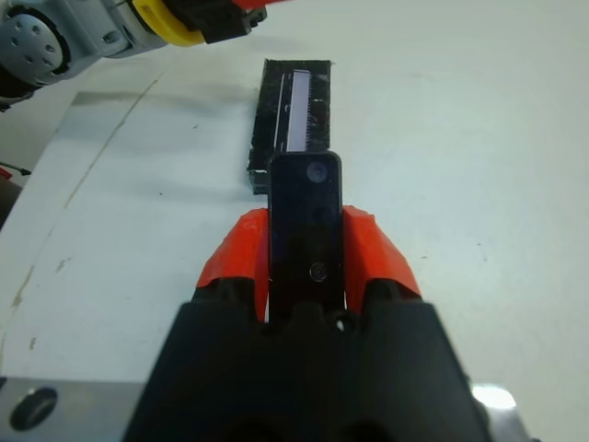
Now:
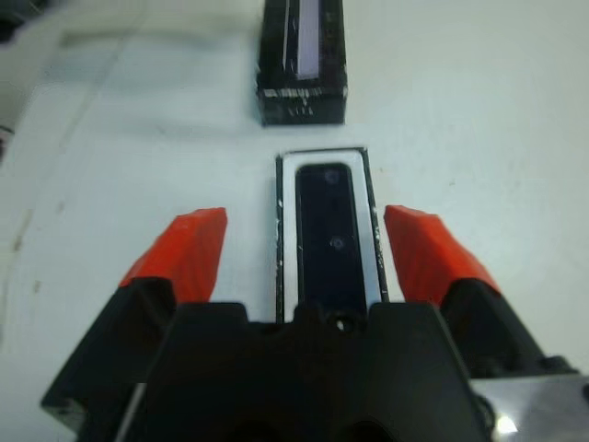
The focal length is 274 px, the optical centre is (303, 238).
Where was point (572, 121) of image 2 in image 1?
[540, 201]
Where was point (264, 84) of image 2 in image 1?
[255, 163]
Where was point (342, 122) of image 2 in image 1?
hidden
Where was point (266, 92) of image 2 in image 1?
[256, 170]
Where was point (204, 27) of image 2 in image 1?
[208, 95]
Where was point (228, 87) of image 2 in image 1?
[225, 155]
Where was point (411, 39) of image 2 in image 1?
[394, 116]
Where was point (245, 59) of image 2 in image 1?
[242, 128]
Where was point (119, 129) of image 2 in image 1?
[121, 190]
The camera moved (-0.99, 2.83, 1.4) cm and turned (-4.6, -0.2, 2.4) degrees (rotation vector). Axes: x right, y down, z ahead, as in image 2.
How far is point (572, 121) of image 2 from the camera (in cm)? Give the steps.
Same point in image 1: (540, 201)
Lens distortion: too large to triangulate
Depth by eye: about 17.4 cm
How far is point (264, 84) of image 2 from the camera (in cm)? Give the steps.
Same point in image 1: (255, 163)
Lens distortion: small
Corrected for the turn = (255, 163) rotated by (4.6, 0.2, -2.4) degrees = (251, 141)
Parallax in y = 141 - 84 = 57 px
Pixels from centre = 141 - 238 = -97 px
Depth = (focal length * move down - pixels from centre * move ahead) / parallax = (274 * 2.83 - (-97) * 1.4) / 57 = (775.42 - (-135.8)) / 57 = 911.22 / 57 = 16.0 cm
